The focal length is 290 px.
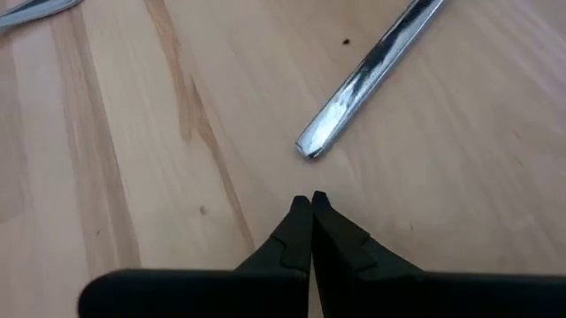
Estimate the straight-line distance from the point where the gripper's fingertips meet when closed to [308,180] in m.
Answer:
0.011

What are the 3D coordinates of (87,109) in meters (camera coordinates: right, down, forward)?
(-0.099, -0.025, 0.142)

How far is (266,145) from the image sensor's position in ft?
0.394

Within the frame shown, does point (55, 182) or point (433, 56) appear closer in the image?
point (433, 56)

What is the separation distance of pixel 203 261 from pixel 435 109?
0.108 meters

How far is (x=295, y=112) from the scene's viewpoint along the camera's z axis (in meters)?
0.122

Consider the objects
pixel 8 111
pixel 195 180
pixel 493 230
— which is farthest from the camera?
pixel 8 111

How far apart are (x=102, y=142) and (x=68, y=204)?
3.2cm

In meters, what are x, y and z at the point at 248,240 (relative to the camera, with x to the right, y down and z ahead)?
(-0.014, 0.031, 0.110)

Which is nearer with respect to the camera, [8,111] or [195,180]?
[195,180]

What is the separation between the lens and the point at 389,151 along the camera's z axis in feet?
0.358

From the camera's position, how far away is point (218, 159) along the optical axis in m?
0.122

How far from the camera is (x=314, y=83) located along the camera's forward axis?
12.3 cm

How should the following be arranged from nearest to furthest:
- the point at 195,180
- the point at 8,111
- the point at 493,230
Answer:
the point at 493,230 → the point at 195,180 → the point at 8,111

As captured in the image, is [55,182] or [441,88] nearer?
[441,88]

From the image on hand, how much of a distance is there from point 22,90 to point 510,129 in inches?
9.09

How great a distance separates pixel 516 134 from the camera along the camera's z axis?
0.101m

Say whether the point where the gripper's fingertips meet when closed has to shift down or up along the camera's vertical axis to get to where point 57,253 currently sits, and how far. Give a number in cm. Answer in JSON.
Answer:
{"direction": "down", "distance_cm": 2.3}

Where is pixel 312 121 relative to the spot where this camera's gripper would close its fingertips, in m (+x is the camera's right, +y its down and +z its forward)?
(0.001, -0.034, 0.006)

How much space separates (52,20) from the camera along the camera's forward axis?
16.1 centimetres

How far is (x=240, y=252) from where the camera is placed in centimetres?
11.0

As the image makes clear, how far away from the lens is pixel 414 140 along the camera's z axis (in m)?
0.108

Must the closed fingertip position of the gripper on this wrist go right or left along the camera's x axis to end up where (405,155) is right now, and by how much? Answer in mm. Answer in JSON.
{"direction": "right", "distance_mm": 35}

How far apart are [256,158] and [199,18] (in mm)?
82

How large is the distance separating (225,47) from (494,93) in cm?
11.6

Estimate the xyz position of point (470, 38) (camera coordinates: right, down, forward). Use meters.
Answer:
(0.075, -0.049, 0.113)

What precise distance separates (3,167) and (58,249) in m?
0.056
